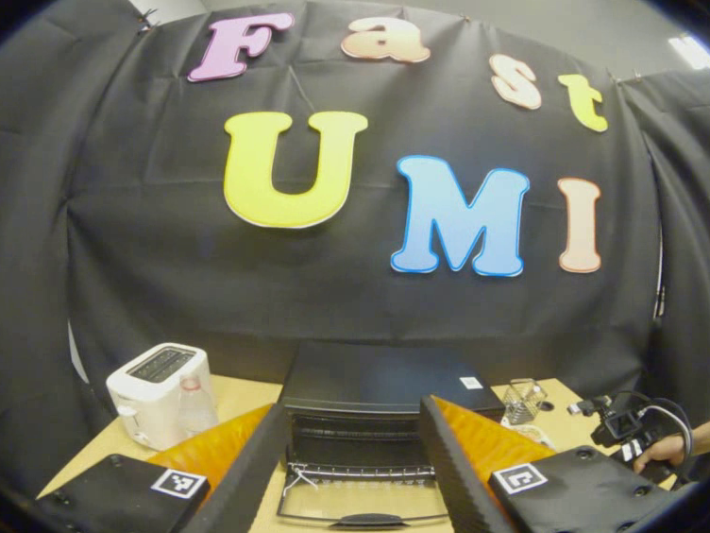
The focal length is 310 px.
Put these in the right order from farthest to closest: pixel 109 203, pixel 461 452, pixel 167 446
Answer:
pixel 109 203 > pixel 167 446 > pixel 461 452

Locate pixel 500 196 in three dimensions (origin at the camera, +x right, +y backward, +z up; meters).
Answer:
(0.362, -0.668, 0.198)

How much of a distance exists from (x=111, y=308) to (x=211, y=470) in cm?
83.4

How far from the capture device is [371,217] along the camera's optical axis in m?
0.668

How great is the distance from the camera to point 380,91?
64.1cm

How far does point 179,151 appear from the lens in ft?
2.026

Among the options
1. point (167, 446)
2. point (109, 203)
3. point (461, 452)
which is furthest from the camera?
point (109, 203)

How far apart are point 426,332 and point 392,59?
827 mm

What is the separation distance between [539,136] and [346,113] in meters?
0.542

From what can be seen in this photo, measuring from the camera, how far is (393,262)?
2.236 feet

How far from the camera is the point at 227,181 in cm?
63.4

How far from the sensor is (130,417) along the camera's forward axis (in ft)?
1.071

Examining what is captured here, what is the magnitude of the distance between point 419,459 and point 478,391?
180 millimetres

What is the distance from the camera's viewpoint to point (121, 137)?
0.574 meters

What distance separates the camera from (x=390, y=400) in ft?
1.288

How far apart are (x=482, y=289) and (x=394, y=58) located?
0.740m

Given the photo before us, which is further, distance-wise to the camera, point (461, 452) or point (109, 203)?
point (109, 203)

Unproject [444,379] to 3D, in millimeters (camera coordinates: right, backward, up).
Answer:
(151, -458, -214)

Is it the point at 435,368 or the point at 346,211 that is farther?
the point at 346,211

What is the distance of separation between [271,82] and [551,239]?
87.5 centimetres

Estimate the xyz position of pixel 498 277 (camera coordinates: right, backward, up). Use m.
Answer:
(0.356, -0.691, -0.030)

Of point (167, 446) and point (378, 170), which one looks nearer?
point (167, 446)

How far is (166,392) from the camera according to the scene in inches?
14.79
